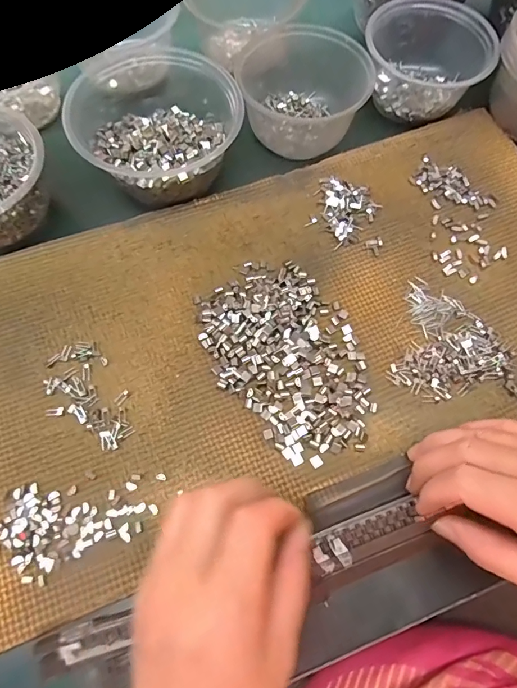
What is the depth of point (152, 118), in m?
0.33
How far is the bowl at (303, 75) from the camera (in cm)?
37.8
